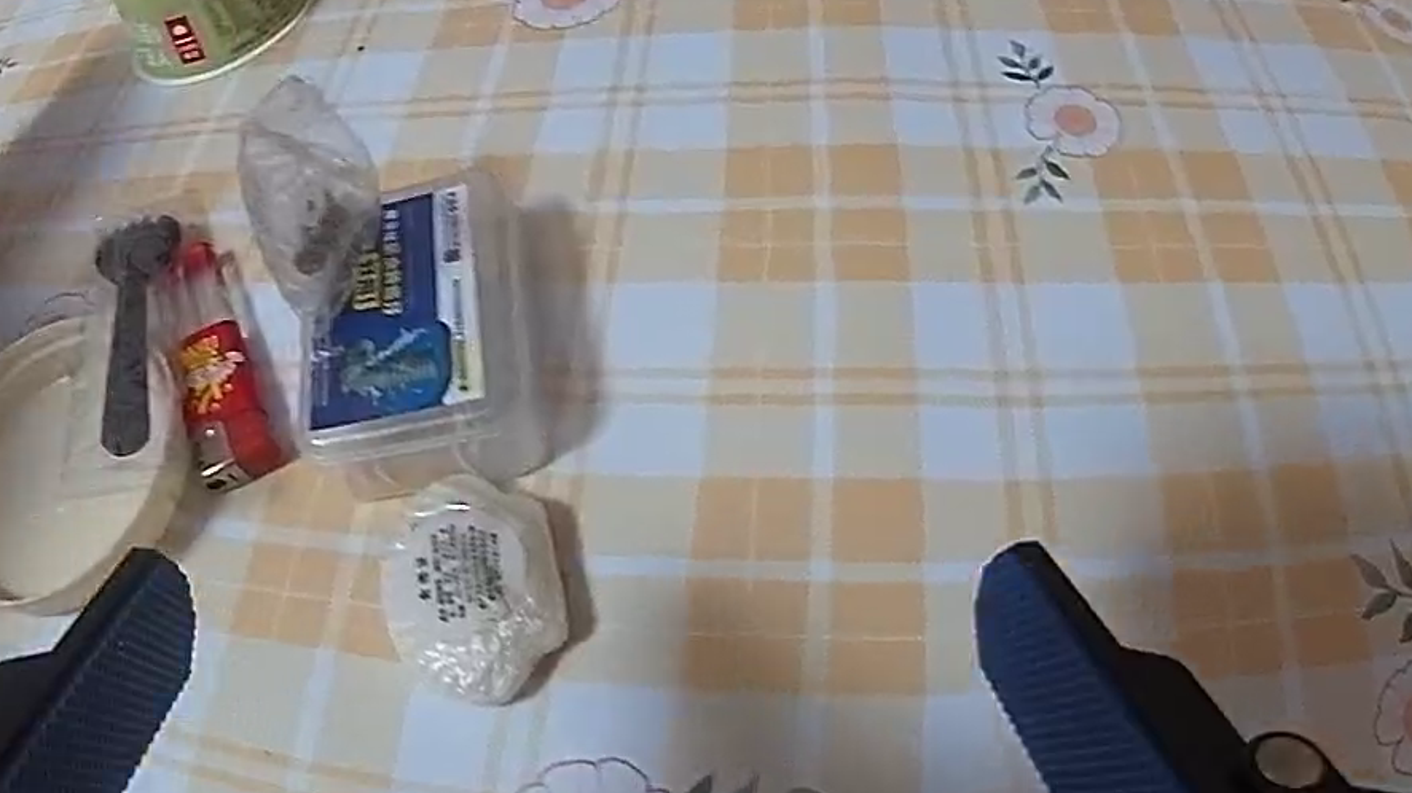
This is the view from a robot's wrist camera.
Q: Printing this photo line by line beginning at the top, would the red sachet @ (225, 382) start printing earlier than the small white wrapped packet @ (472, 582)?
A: yes
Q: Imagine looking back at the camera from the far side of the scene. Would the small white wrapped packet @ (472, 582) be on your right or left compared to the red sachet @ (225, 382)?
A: left
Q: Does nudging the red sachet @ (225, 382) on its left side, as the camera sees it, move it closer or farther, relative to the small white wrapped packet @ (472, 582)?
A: closer
